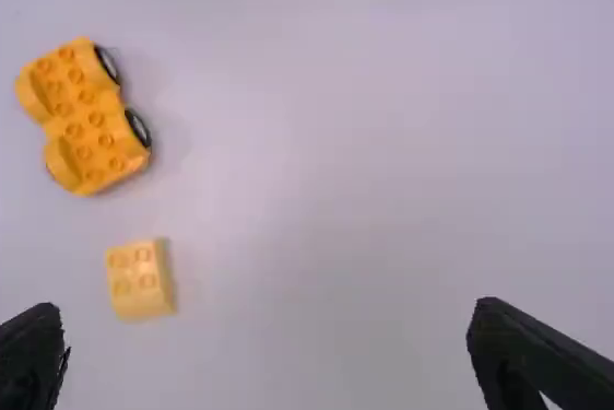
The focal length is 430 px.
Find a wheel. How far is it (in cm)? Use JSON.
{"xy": [134, 119], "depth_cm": 27.0}
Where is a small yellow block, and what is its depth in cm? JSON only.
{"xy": [141, 293], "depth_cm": 25.2}
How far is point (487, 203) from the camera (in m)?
0.27
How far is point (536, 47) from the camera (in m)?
0.28
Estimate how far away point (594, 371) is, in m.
0.06
